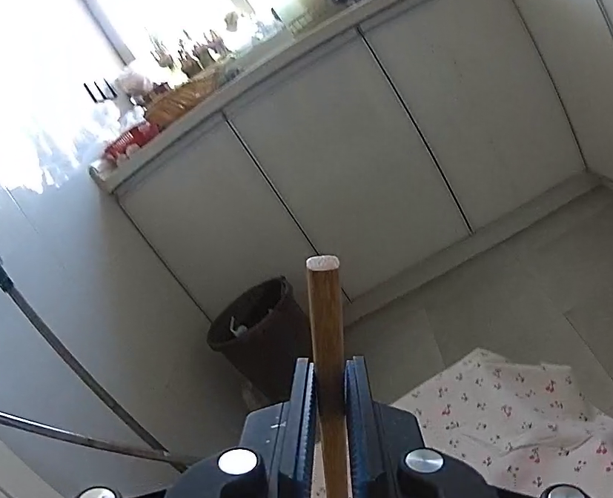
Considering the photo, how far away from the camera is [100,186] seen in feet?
3.88

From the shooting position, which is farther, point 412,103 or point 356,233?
point 356,233

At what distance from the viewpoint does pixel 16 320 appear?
0.72 meters

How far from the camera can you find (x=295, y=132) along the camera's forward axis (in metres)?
1.13

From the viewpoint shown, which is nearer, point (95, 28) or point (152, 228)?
point (152, 228)

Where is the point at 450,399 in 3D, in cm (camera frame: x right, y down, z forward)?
(18.6, 19.7, 55.4)

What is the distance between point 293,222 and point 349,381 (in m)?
1.12

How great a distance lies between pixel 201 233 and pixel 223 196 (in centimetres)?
12.8

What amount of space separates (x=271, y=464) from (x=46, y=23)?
67.01 inches

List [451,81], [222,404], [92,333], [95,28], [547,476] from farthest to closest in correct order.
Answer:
[95,28] → [222,404] → [451,81] → [92,333] → [547,476]

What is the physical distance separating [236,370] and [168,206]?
514 mm

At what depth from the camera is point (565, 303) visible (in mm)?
912

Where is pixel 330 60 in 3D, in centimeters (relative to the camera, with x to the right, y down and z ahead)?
(5.6, -46.4, 105.7)

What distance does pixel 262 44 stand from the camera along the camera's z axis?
5.081ft

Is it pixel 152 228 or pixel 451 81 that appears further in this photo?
pixel 152 228

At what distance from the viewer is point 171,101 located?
120.8 centimetres

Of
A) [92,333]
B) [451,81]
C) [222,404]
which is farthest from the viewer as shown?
[222,404]

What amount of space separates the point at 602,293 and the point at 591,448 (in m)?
0.61

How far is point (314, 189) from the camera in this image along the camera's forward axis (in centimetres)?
118.8

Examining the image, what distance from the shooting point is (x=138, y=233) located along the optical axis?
1.26 m

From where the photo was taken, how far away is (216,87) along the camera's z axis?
123.6 cm

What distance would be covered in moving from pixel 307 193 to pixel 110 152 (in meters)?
0.61

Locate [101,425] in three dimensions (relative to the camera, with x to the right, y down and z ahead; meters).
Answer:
(-0.402, 0.336, 0.776)
